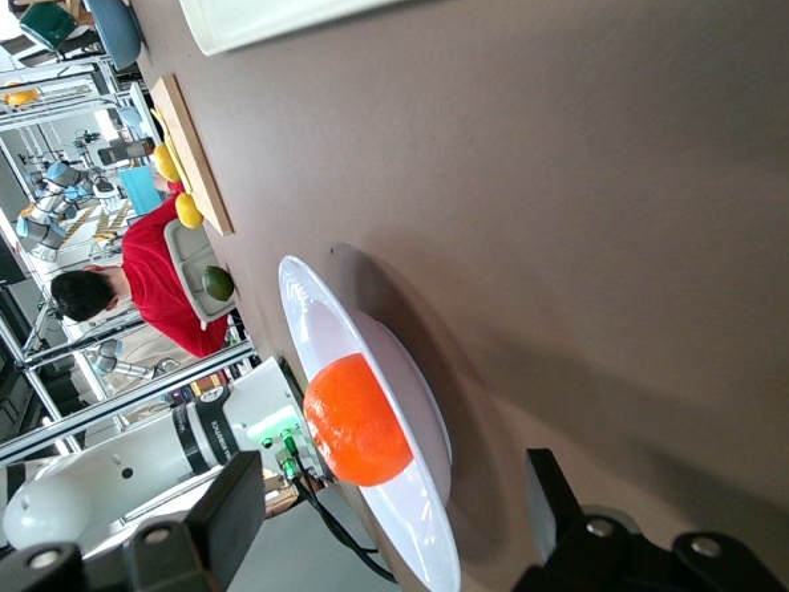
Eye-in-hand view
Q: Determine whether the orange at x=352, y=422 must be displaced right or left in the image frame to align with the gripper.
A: right
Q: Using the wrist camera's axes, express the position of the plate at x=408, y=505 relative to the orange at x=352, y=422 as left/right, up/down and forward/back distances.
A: right by 2.7 cm, down by 6.9 cm and forward by 5.6 cm
